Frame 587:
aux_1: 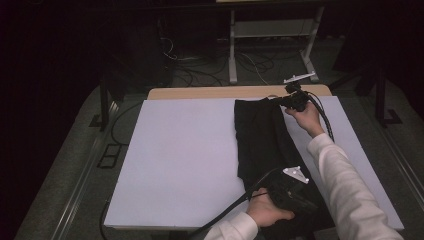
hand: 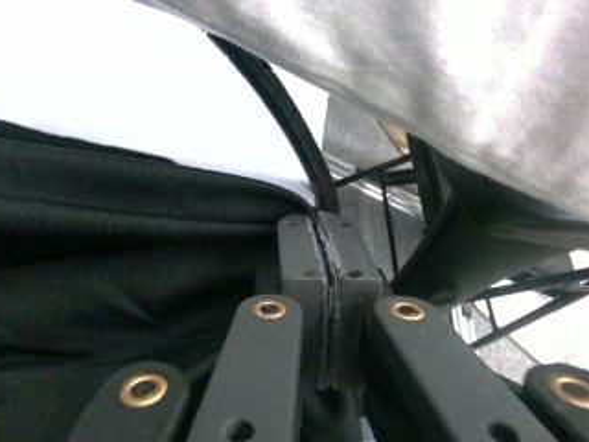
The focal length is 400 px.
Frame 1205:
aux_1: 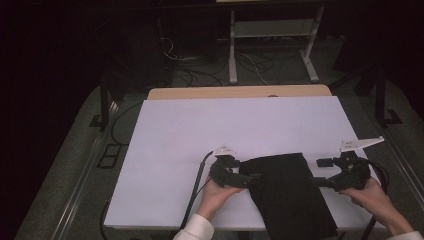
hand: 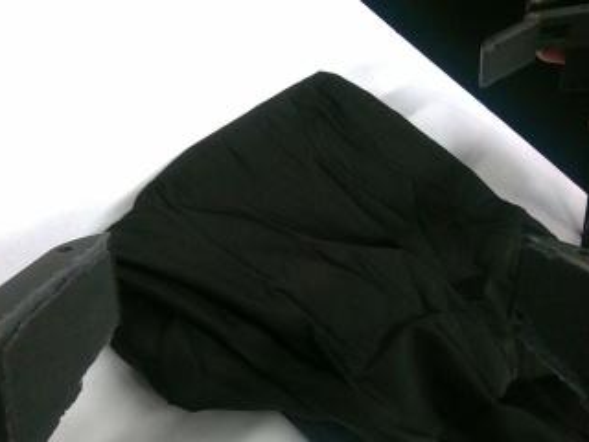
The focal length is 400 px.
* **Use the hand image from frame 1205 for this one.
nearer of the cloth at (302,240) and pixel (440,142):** the cloth at (302,240)
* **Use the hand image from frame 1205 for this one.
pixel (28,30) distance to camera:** 6.6 inches
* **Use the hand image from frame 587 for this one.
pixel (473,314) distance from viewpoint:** 45.8 inches
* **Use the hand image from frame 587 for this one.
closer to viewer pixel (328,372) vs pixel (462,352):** pixel (462,352)
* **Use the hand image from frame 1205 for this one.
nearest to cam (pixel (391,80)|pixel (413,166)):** pixel (413,166)
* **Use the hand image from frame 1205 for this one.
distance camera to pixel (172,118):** 7.1 inches
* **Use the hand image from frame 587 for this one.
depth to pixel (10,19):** 6.6 inches
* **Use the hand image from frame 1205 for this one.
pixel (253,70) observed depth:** 9.4 inches
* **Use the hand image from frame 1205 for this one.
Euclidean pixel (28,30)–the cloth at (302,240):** 5.9 inches
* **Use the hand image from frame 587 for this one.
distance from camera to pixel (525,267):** 11.5 inches
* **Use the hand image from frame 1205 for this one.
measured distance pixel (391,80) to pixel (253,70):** 5.6 inches
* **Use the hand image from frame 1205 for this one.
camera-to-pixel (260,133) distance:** 7.9 inches
